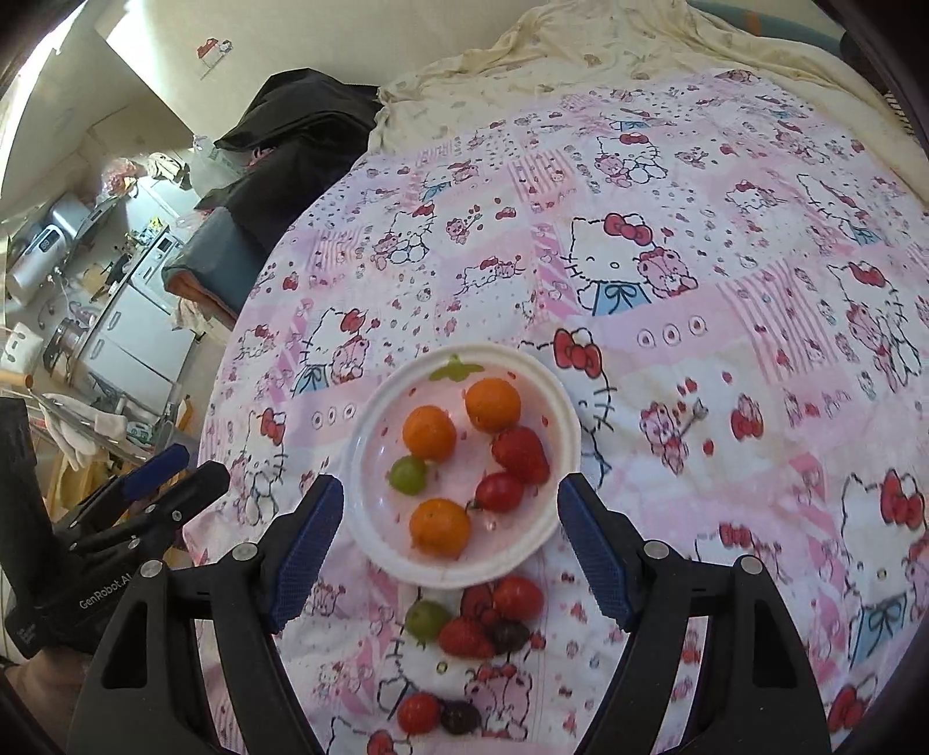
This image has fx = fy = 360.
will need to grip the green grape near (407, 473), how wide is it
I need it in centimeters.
Roughly 3.0 centimeters.

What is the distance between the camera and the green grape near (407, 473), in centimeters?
About 27.4 centimeters.

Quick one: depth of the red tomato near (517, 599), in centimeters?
Roughly 19.0 centimeters from the viewpoint.

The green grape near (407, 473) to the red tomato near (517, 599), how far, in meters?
Close to 0.129 meters.

